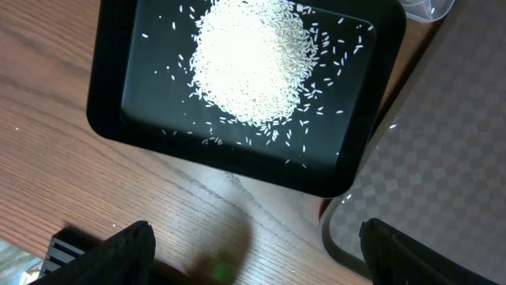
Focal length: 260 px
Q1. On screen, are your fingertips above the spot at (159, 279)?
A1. yes

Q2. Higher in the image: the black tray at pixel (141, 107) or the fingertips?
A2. the black tray at pixel (141, 107)

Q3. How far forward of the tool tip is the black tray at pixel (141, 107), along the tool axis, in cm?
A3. about 20.4 cm

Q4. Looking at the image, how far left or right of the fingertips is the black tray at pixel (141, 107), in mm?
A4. left: 127 mm

